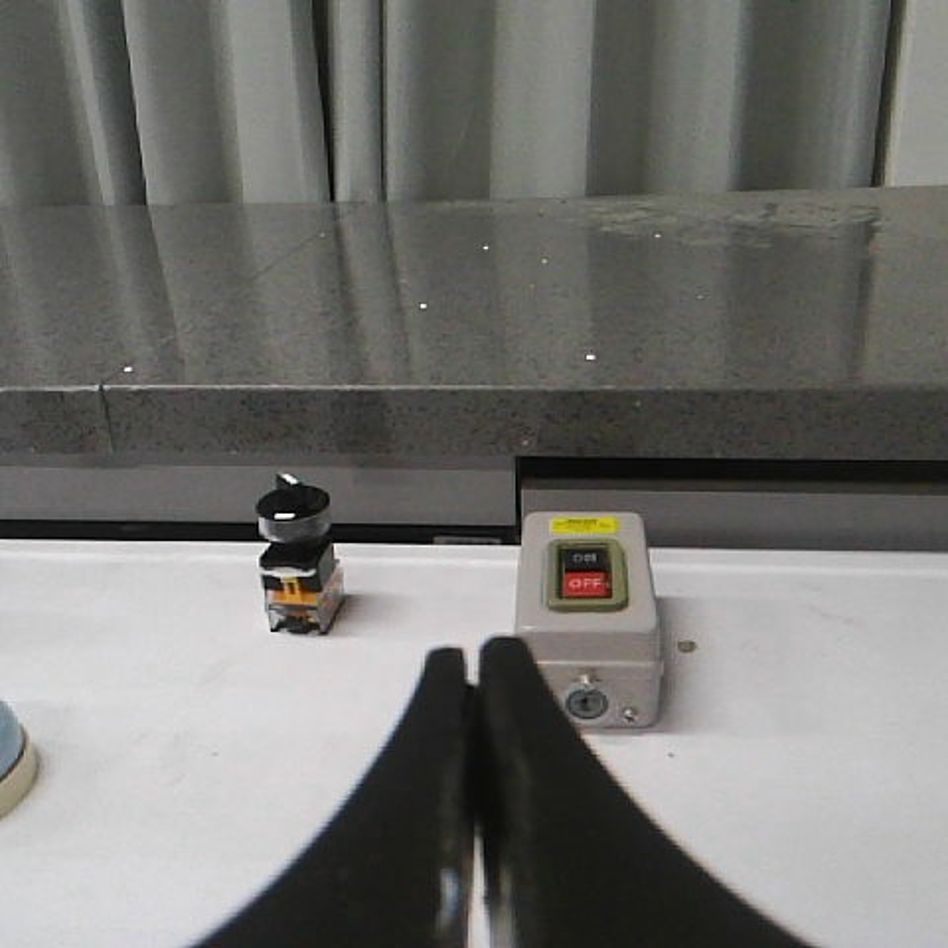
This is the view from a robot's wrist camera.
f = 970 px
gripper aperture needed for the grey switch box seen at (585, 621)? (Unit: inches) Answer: The grey switch box seen at (585, 621): about 2.2 in.
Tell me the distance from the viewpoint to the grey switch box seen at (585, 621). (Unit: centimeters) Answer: Looks like 38.3 cm.
